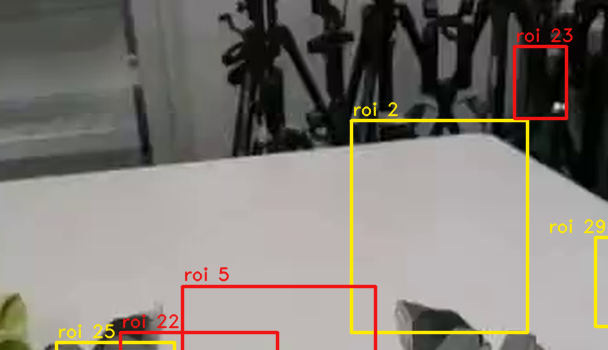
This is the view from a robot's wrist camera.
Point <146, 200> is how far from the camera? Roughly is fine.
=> 60 centimeters from the camera.
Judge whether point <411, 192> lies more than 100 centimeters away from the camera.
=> no
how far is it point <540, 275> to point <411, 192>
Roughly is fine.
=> Looks like 18 centimeters.
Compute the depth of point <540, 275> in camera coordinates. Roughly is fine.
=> Point <540, 275> sits about 42 centimeters away.
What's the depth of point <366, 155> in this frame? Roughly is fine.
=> The depth is 69 centimeters.
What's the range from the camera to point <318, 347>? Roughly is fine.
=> Somewhere near 35 centimeters.
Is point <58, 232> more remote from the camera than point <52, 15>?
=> no
